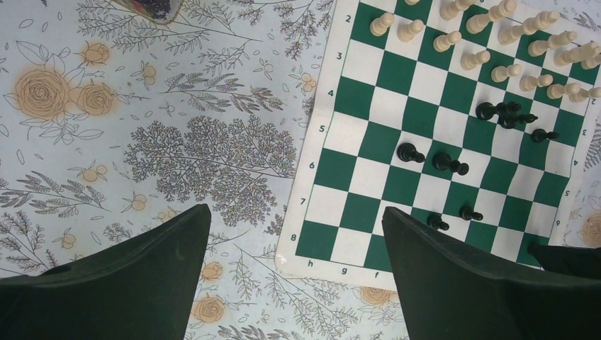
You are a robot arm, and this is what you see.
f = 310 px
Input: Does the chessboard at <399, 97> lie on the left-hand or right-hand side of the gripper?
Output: right
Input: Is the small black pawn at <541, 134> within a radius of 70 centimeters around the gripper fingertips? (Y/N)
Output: Y.
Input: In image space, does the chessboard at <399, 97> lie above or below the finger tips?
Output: Above.
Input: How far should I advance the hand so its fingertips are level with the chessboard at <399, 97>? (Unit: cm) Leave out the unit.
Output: 17.8
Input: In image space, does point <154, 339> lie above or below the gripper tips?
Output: Below.
